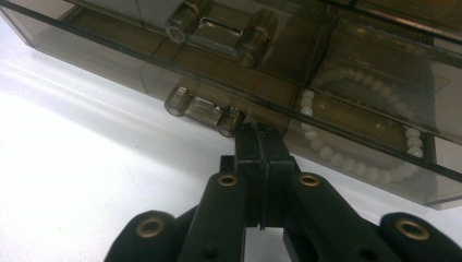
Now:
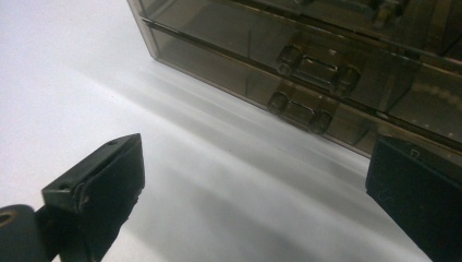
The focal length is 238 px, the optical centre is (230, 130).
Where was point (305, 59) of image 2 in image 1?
[204, 22]
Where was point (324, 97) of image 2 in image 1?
[239, 74]
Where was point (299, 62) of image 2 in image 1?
[195, 27]
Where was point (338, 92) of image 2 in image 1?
[244, 61]
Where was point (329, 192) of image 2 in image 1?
hidden
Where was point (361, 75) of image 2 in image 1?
[272, 40]
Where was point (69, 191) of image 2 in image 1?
on the gripper
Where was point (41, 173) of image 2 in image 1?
out of view
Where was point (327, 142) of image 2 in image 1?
hidden
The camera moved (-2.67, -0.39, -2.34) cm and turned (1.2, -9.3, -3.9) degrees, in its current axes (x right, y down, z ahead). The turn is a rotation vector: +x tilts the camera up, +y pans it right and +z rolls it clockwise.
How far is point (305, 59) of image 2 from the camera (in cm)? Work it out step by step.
Same point in image 1: (204, 22)
Lens distortion: small
Corrected for the turn = (204, 22) rotated by (-1.2, 9.3, 3.9) degrees = (250, 28)
Parallax in x = 250 - 305 = -55 px
Pixels from centre = 250 - 230 = 20 px
Depth = (focal length · move right - pixels from centre · move ahead) / parallax = (238 · (-2.67) - 20 · (-2.34)) / (-55) = (-635.46 - (-46.8)) / (-55) = -588.66 / (-55) = 10.7 cm
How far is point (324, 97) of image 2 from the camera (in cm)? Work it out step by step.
Same point in image 1: (239, 74)
Lens distortion: small
Corrected for the turn = (239, 74) rotated by (-1.2, 9.3, 3.9) degrees = (282, 80)
Parallax in x = 282 - 324 = -42 px
Pixels from centre = 282 - 230 = 52 px
Depth = (focal length · move right - pixels from centre · move ahead) / parallax = (238 · (-2.67) - 52 · (-2.34)) / (-42) = (-635.46 - (-121.68)) / (-42) = -513.78 / (-42) = 12.2 cm
